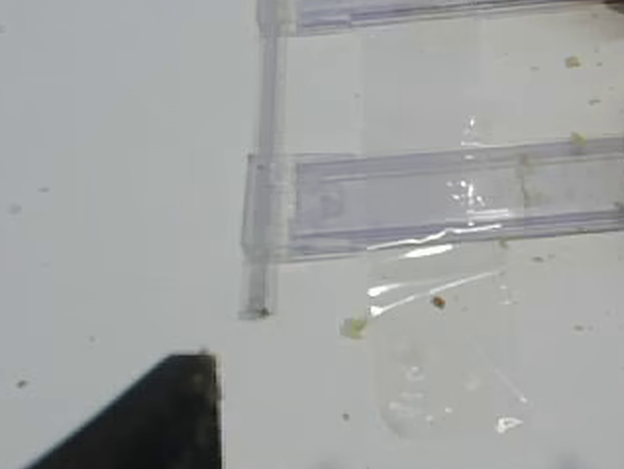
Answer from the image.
distance from camera to the spot at pixel x=530, y=418, in meters?
Answer: Approximately 0.289 m.
Of the spot at pixel x=617, y=424 and the spot at pixel x=281, y=258, which has the smaller depth?
Answer: Going with the spot at pixel x=617, y=424.
The spot at pixel x=281, y=258 to the spot at pixel x=530, y=169, how far, in meters?
Answer: 0.093 m or so.
Depth of the spot at pixel x=203, y=201 from the viewer, in meters?
Answer: Around 0.346 m.
